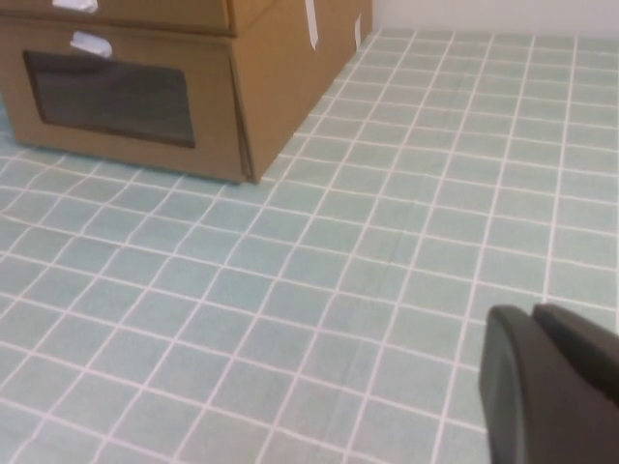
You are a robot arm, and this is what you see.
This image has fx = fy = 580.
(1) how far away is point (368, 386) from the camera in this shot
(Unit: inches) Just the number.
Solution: 14.9
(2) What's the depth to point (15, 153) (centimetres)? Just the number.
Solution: 63.8
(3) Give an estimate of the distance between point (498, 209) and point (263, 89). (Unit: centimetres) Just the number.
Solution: 23.0
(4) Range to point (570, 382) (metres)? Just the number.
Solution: 0.070
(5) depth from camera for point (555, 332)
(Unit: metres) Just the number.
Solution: 0.095
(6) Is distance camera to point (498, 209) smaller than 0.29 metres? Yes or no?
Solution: No
